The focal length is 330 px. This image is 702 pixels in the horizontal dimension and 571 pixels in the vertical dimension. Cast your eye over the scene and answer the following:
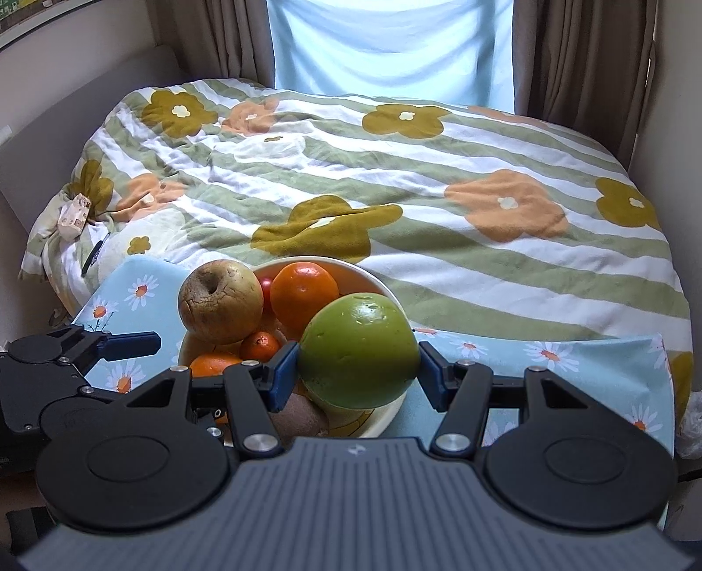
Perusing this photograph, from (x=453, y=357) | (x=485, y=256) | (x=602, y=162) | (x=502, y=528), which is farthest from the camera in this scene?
(x=602, y=162)

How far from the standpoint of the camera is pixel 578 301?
476mm

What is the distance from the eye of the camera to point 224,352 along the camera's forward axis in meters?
0.248

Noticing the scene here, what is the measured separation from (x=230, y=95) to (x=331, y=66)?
48.2cm

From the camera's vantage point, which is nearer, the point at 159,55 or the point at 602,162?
the point at 602,162

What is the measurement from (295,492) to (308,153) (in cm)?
91.8

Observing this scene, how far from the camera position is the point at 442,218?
628mm

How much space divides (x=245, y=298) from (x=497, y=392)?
0.200m

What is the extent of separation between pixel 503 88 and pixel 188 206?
1305mm

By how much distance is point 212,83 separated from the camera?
121.7 centimetres

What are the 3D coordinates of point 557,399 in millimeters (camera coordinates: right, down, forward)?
(57, 36, 74)

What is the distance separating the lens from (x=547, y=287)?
51.2cm

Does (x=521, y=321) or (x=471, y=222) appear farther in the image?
(x=471, y=222)

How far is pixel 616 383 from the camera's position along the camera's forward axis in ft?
0.740

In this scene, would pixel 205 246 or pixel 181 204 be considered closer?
pixel 205 246

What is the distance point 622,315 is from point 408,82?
125.4 cm

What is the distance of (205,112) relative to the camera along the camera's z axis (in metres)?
1.100

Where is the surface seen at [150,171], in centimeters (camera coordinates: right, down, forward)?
(-68.8, -33.6, 90.4)

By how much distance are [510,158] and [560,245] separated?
0.334 meters

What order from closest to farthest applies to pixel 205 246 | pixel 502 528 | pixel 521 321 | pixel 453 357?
pixel 502 528 < pixel 453 357 < pixel 521 321 < pixel 205 246

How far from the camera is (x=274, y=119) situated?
3.420ft

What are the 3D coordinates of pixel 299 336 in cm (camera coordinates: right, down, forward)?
(-4.9, 5.7, 27.8)

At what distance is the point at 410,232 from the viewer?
1.985 ft
